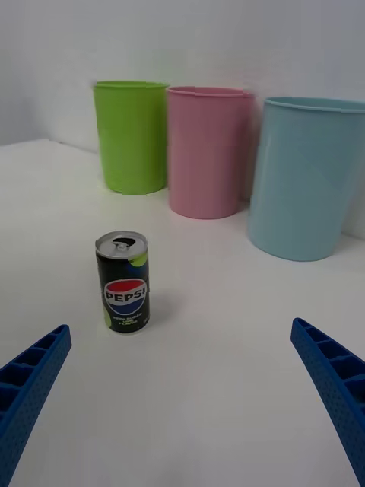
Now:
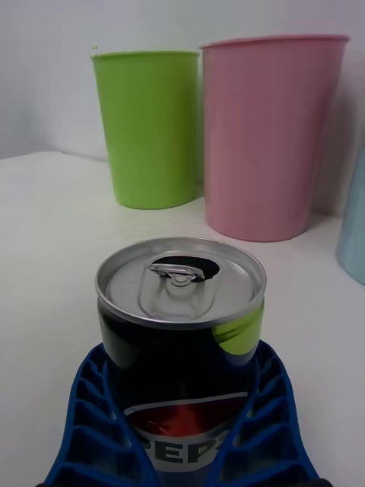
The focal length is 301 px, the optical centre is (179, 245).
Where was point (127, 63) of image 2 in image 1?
[117, 93]
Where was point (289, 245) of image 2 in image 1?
[219, 222]
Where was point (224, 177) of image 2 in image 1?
[179, 175]
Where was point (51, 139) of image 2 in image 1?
[48, 130]
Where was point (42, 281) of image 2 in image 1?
[58, 236]
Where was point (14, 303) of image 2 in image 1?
[42, 248]
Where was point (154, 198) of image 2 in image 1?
[133, 186]
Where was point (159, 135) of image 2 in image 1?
[138, 142]
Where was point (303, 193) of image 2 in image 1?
[229, 188]
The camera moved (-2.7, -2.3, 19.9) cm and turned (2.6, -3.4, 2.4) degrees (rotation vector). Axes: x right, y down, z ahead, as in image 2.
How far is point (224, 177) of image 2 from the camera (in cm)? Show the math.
Match in image 1: (179, 175)
Lens distortion: small
With the camera's turn undone = (179, 175) rotated by (-2.6, 3.4, -2.4) degrees = (194, 189)
Parallax in x = 194 - 224 = -30 px
Pixels from centre = 194 - 179 = 15 px
Depth = (focal length × move right - pixels from centre × move ahead) / parallax = (301 × (-2.7) - 15 × 19.9) / (-30) = (-812.7 - 298.5) / (-30) = -1111.2 / (-30) = 37.0 cm
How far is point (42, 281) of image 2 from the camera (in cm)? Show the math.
Match in image 1: (58, 236)
Lens distortion: small
With the camera's turn undone = (58, 236) rotated by (-2.6, 3.4, -2.4) degrees = (78, 254)
Parallax in x = 78 - 42 = 36 px
Pixels from centre = 78 - 179 = -101 px
Depth = (focal length × move right - pixels from centre × move ahead) / parallax = (301 × (-2.7) - (-101) × 19.9) / 36 = (-812.7 - (-2009.9)) / 36 = 1197.2 / 36 = 33.3 cm
